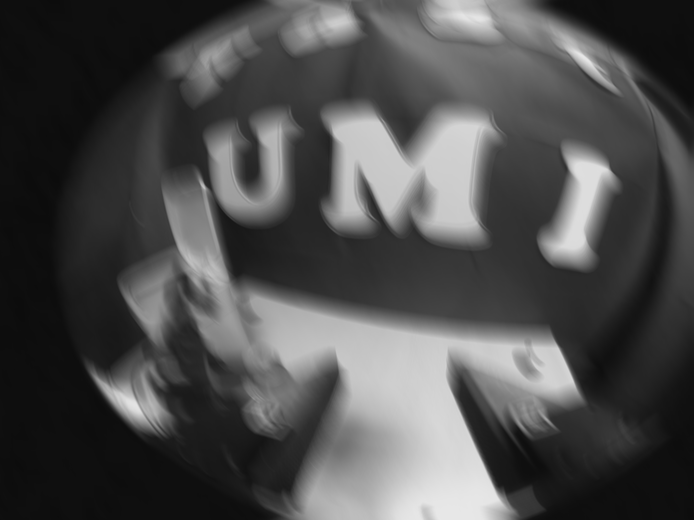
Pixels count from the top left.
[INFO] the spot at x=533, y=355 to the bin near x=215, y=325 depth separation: 65 millimetres
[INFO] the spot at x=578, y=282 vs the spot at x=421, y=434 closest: The spot at x=421, y=434
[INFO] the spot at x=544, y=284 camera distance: 396 millimetres
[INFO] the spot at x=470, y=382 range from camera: 97 millimetres
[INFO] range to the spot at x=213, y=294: 329 millimetres
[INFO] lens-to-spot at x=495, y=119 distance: 290 millimetres
